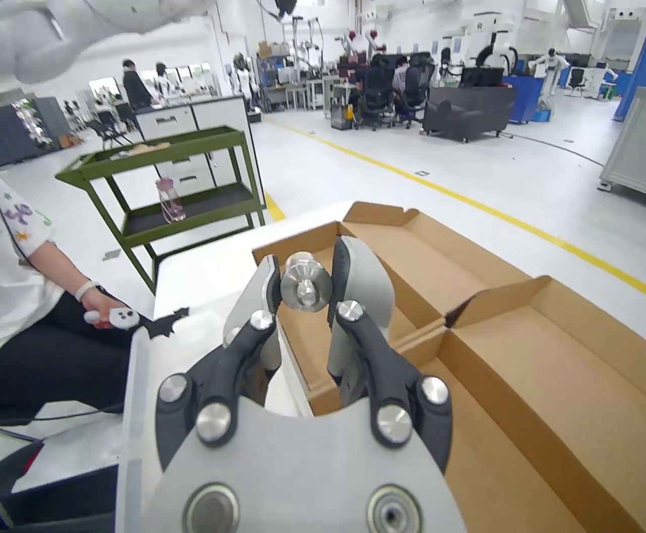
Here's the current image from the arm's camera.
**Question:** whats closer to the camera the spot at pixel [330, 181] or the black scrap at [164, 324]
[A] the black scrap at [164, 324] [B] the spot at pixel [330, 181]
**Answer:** A

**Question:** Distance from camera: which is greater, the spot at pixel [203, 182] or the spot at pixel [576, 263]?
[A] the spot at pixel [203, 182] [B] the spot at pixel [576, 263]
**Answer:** A

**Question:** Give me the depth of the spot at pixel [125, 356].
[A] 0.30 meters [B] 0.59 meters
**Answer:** B

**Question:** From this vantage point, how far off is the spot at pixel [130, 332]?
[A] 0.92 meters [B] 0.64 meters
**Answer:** B

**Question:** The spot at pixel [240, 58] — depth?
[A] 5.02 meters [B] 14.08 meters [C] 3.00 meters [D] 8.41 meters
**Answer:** A

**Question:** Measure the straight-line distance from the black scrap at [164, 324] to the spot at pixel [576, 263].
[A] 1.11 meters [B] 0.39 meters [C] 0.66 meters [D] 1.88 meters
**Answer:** D

